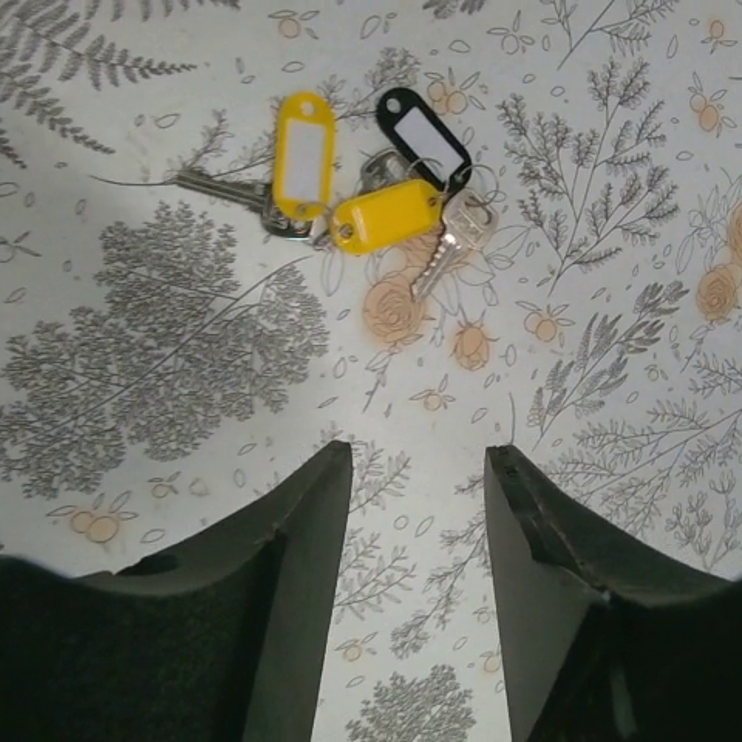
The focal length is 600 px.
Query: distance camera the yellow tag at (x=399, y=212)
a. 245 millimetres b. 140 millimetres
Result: a
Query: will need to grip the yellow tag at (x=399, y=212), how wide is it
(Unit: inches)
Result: 0.8 inches.
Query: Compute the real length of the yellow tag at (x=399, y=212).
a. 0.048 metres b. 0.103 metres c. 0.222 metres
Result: a
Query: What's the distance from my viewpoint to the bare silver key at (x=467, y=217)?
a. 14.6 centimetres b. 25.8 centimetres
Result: b
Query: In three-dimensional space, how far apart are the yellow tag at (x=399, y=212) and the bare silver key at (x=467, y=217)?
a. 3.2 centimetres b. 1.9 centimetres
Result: a
